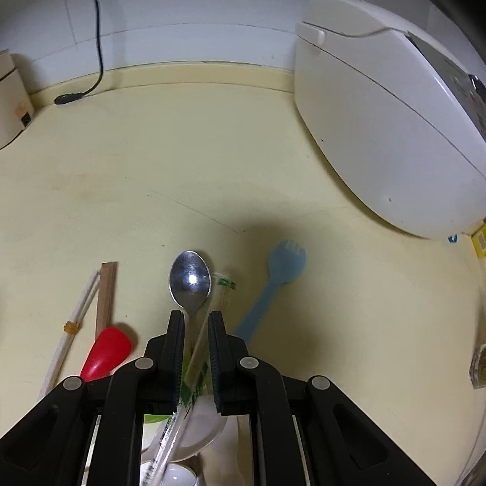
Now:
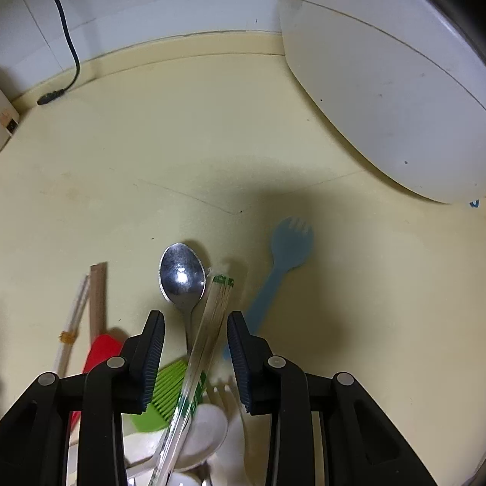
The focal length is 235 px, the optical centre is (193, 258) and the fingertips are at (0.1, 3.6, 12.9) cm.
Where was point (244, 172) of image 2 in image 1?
[248, 196]
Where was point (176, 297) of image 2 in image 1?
[184, 298]
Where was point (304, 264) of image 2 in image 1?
[296, 281]
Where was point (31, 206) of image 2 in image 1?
[42, 200]
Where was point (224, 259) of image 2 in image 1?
[226, 270]
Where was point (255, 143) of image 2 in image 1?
[260, 172]
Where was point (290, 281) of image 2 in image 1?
[283, 295]
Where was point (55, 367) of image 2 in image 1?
[55, 356]
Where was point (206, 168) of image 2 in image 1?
[215, 188]
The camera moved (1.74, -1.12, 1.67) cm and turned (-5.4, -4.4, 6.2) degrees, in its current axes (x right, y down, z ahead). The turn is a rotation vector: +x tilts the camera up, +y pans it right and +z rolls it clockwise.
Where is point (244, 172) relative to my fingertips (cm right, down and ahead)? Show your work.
Match in image 1: (248, 196)
Lens distortion: small
Corrected for the turn = (248, 196) rotated by (5.4, 4.4, -6.2) degrees = (261, 163)
Shift in x = 261 - 244 = 17 px
Pixels from centre = 261 - 193 = 68 px
Depth = (focal length · move right - pixels from centre · move ahead) / shift = (235 · 1.74 - 68 · 1.67) / 17 = (408.9 - 113.56) / 17 = 295.34 / 17 = 17.4 cm
Right of the camera ≈ 4.0 cm
Down from the camera ≈ -6.9 cm
From the fingertips = (right, down, depth) - fingertips = (4.0, -6.9, 17.4) - (0.1, 3.6, 12.9) = (3.9, -10.5, 4.5) cm
Would the fingertips close on that exact spot? no
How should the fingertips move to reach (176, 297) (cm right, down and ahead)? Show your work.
Match in image 1: (184, 298)
Lens distortion: small
Corrected for the turn = (184, 298) rotated by (5.4, 4.4, -6.2) degrees = (205, 275)
Shift in x = 205 - 176 = 29 px
Pixels from centre = 205 - 193 = 12 px
Depth = (focal length · move right - pixels from centre · move ahead) / shift = (235 · 1.74 - 12 · 1.67) / 29 = (408.9 - 20.04) / 29 = 388.86 / 29 = 13.4 cm
Right of the camera = (x - centre x) · depth / focal length = (176 - 193) · 13.4 / 235 = -1.0 cm
Down from the camera = (y - centre y) · depth / focal length = (297 - 258) · 13.4 / 235 = 2.2 cm
From the fingertips = (right, down, depth) - fingertips = (-1.0, 2.2, 13.4) - (0.1, 3.6, 12.9) = (-1.1, -1.4, 0.5) cm
Would the fingertips close on that exact spot? maybe
